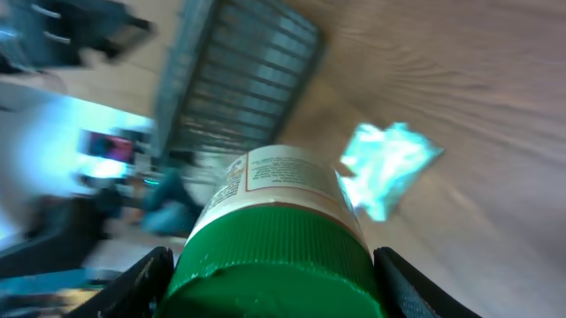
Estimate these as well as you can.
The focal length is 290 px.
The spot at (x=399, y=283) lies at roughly 3.0 in from the camera.
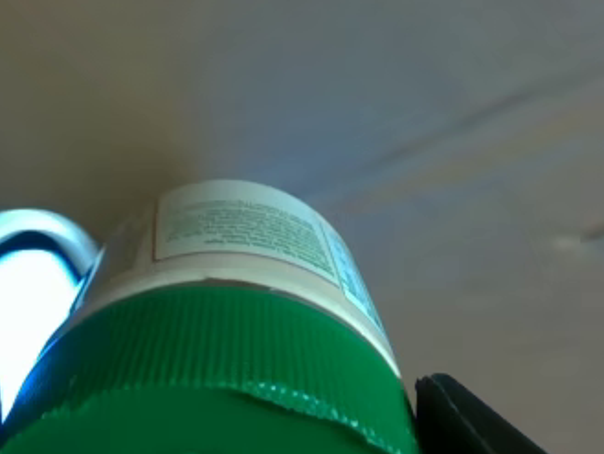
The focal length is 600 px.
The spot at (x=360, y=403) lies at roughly 3.1 in from the camera.
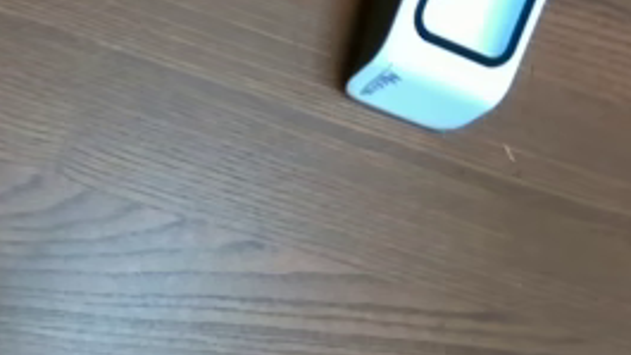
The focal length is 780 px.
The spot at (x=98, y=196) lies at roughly 17.7 in from the camera.
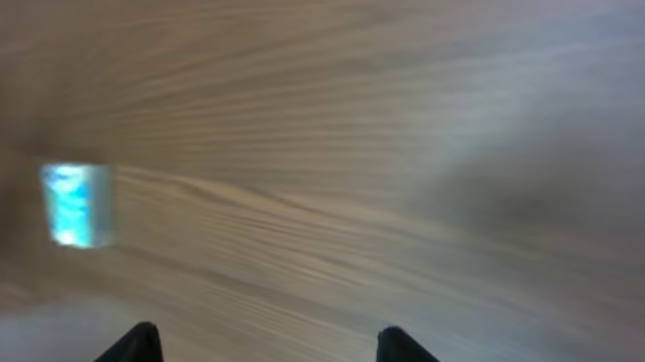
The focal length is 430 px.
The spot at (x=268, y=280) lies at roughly 12.4 in from the camera.
